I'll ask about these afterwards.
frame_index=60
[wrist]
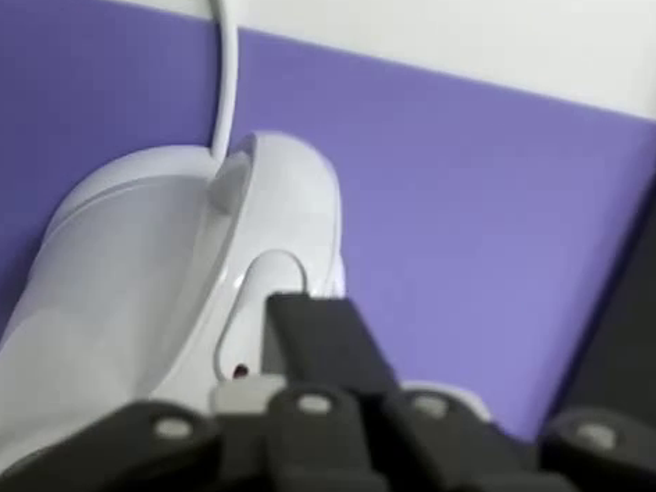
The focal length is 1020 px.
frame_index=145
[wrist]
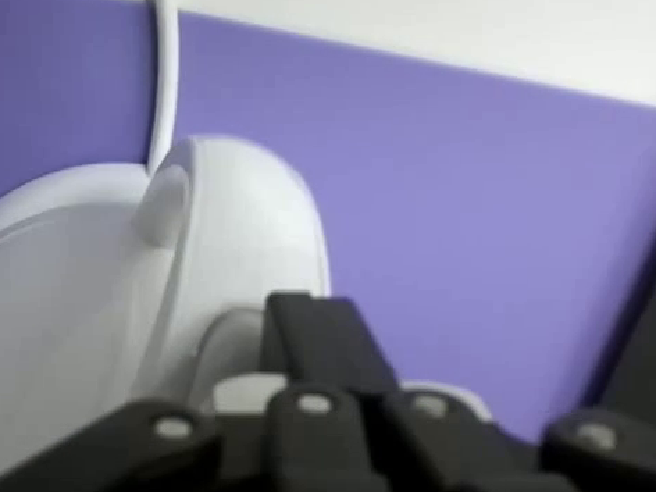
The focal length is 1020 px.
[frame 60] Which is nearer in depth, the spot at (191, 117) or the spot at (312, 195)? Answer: The spot at (312, 195)
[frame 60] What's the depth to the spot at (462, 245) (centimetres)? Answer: Approx. 44.5 cm
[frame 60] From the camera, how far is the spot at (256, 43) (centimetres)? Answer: Approx. 40.2 cm
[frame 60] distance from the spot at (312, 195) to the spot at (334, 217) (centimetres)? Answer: Approx. 1.0 cm
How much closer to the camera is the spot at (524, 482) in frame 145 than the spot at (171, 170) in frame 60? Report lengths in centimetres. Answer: 29.6 cm
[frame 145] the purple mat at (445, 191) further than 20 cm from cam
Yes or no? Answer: Yes
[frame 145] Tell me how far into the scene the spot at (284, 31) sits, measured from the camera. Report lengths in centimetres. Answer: Approx. 31.7 cm
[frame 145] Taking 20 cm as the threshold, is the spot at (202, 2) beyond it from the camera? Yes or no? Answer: Yes
